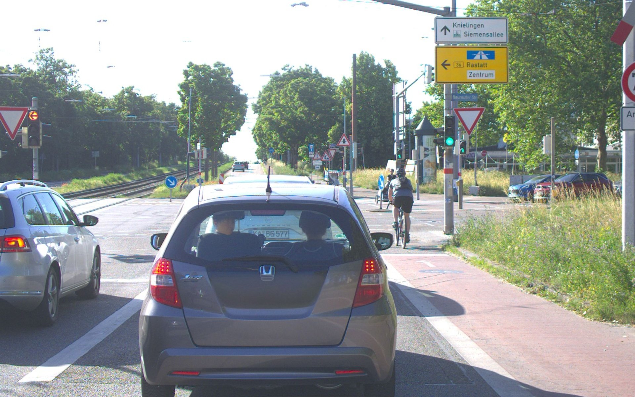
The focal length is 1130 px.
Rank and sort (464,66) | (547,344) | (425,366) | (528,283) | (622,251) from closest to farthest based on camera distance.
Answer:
(425,366)
(547,344)
(622,251)
(528,283)
(464,66)

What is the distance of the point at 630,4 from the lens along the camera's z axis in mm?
76235

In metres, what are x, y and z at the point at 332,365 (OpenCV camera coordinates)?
(0.11, 1.03, 6.87)

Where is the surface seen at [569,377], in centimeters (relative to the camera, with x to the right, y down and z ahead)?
(202, 144, 901)

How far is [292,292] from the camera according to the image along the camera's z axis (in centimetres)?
694

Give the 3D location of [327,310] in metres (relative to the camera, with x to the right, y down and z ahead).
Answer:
(0.07, 0.70, 6.87)

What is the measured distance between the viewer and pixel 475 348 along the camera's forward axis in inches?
416

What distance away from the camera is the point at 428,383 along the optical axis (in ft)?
28.4

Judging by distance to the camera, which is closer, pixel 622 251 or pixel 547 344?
pixel 547 344

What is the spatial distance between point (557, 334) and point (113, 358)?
4.59 m

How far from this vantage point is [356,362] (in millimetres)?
6881

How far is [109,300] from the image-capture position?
568 inches

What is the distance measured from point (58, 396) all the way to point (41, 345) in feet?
8.39

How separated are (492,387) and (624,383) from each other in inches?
42.8

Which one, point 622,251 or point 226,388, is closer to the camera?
point 226,388

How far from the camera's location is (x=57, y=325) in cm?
1164

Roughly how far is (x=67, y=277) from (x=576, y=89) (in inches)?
2644

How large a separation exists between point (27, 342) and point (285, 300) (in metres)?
4.66

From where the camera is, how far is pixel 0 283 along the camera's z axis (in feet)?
35.4

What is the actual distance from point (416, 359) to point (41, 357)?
324 cm

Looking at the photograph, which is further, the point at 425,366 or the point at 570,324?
the point at 570,324

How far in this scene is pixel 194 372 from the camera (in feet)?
22.6

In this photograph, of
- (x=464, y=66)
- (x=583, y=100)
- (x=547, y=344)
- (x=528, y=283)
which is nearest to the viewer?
(x=547, y=344)
